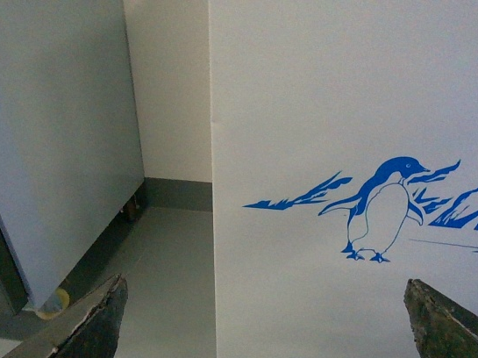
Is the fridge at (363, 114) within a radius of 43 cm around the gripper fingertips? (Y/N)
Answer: Y
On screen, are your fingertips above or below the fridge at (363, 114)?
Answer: below
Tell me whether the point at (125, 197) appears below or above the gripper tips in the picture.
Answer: above
